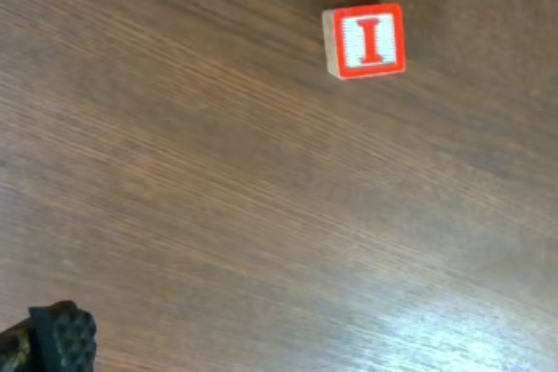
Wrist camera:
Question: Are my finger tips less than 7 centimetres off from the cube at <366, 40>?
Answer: No.

